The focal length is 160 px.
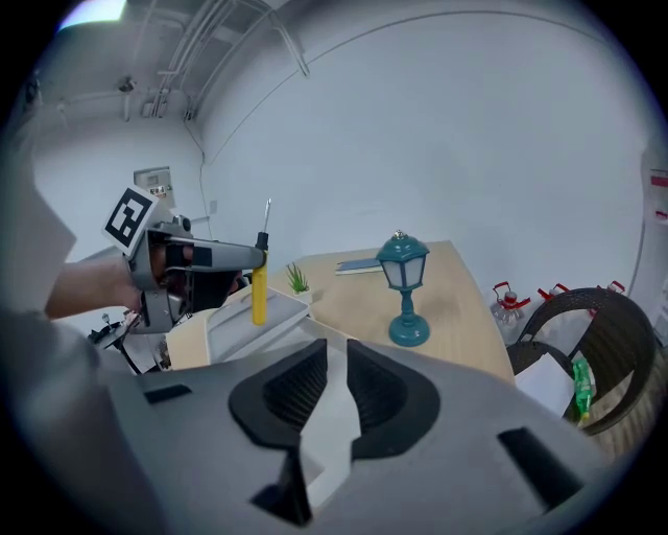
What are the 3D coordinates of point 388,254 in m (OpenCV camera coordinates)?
(0.074, -0.012, 0.212)

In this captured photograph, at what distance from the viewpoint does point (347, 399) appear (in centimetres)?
16.9

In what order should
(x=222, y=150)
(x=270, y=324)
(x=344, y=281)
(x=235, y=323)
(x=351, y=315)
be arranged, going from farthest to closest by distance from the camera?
(x=222, y=150) > (x=344, y=281) > (x=351, y=315) > (x=235, y=323) > (x=270, y=324)

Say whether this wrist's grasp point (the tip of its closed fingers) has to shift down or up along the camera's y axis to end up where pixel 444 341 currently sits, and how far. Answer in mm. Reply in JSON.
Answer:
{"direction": "down", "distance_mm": 81}

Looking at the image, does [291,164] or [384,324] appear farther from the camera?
[291,164]

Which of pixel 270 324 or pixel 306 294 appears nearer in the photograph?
pixel 270 324

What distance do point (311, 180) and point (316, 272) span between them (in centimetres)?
62.7

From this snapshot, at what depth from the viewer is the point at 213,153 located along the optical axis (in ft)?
4.643

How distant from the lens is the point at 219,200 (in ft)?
5.237

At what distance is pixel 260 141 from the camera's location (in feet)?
3.428

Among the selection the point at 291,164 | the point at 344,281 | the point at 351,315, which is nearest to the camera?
the point at 351,315

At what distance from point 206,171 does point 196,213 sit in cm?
57.0

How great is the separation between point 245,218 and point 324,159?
40.74 inches

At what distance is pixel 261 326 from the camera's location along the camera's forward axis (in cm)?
26.3

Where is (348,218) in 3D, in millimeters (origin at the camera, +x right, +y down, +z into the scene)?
(78, -270, 939)

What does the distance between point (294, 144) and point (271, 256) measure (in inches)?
37.94

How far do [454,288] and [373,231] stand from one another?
1.996 ft

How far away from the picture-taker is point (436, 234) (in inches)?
28.81

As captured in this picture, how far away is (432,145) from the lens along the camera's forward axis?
58.6 centimetres

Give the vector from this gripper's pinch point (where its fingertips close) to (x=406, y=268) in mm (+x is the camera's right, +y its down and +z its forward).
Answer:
(103, -47, 94)

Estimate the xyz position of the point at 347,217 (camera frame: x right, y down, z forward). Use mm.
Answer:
(72, -277, 940)

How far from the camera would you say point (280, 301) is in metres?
0.353

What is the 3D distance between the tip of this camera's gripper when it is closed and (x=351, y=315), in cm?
28.4

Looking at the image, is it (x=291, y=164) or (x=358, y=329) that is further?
(x=291, y=164)

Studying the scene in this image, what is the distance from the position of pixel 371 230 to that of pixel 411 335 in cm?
73.3

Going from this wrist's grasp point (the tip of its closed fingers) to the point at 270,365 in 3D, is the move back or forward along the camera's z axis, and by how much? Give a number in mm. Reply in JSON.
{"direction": "back", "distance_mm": 38}

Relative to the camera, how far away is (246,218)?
1.435m
